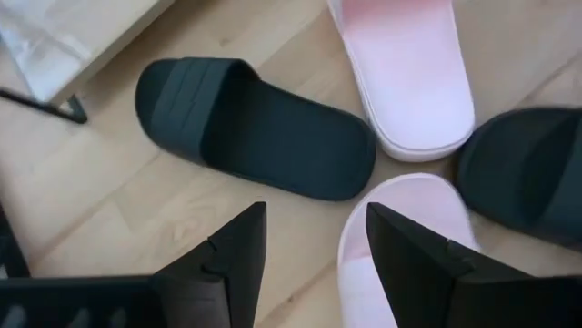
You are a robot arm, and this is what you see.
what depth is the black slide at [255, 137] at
10.4 in
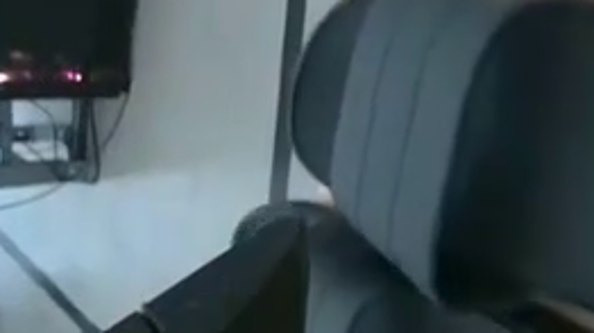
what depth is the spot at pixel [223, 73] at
79.1 in
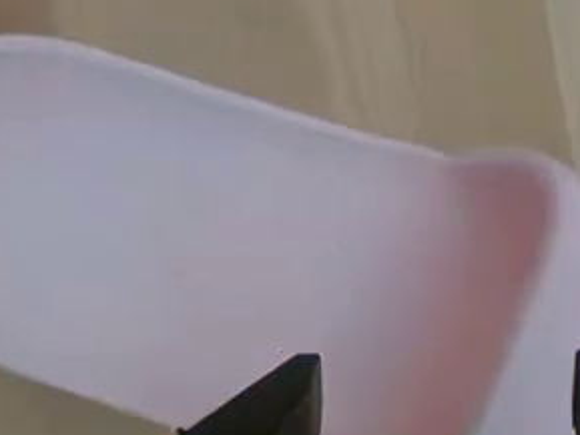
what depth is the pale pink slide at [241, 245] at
6.7 in
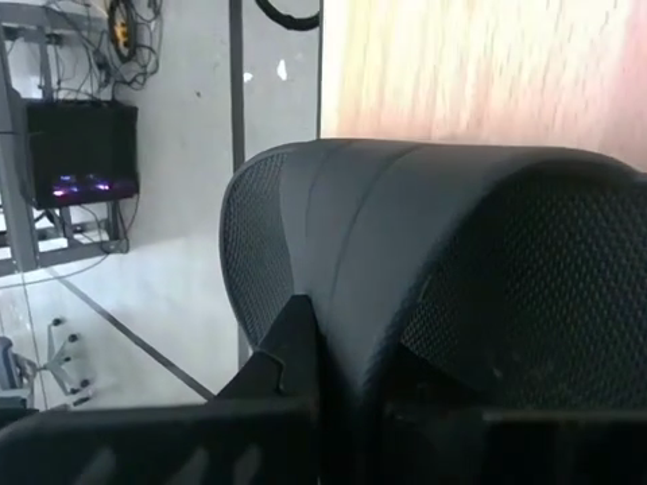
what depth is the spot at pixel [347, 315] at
3.2 in
